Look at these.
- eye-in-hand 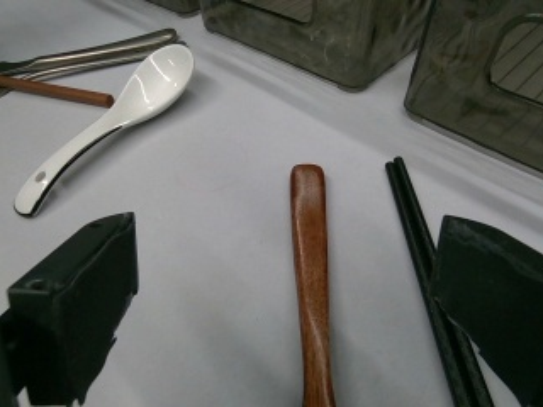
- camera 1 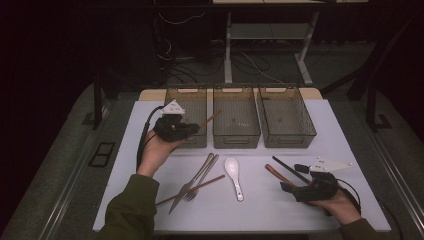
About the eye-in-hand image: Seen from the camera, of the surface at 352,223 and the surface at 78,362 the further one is the surface at 352,223.
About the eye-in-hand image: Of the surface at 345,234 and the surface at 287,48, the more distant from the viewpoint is the surface at 287,48.
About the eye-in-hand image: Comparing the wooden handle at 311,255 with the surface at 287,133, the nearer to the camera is the wooden handle at 311,255.
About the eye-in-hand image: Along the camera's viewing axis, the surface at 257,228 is 162 mm out.
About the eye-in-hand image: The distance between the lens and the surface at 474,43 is 159 mm.
